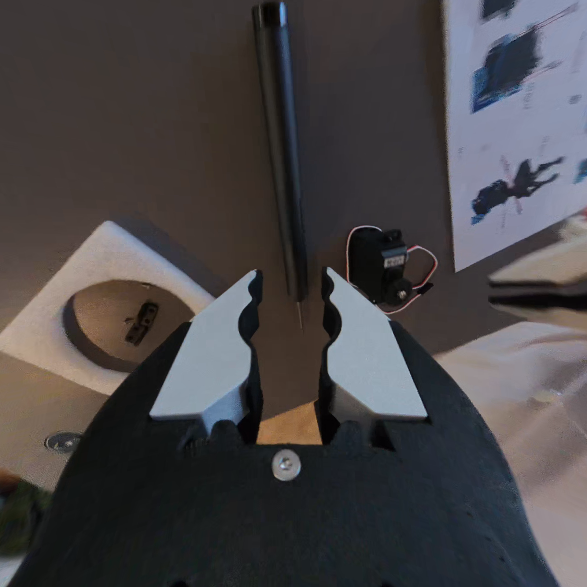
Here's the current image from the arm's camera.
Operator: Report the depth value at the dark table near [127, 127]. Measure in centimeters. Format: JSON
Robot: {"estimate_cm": 12.9}
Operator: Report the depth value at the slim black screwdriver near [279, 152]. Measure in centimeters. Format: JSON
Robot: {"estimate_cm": 13.9}
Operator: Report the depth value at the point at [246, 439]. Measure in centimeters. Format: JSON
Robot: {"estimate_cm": 26.2}
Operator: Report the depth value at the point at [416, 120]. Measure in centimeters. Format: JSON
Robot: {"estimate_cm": 15.7}
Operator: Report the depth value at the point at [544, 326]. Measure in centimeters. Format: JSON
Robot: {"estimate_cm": 28.8}
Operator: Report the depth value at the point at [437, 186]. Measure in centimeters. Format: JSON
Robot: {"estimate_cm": 18.4}
